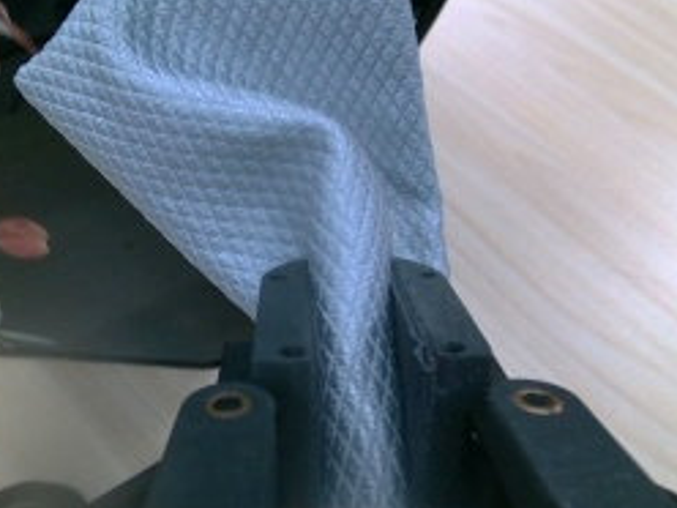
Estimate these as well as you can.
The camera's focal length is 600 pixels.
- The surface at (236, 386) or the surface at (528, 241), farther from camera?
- The surface at (528, 241)
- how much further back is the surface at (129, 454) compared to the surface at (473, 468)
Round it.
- Approximately 0.14 metres
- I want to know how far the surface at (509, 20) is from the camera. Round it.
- Approximately 0.35 metres
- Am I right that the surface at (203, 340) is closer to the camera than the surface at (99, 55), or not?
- No
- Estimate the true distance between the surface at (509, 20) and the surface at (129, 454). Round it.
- Approximately 0.31 metres
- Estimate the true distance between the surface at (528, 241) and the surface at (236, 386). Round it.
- Approximately 0.24 metres
